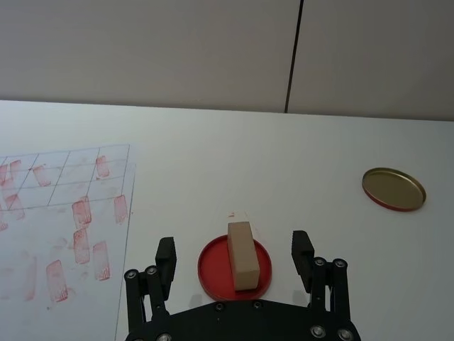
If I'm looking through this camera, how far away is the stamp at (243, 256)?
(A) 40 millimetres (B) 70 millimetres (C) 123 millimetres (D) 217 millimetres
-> D
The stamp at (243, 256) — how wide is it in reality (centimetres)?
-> 2.1 centimetres.
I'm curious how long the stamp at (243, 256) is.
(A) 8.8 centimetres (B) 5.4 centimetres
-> B
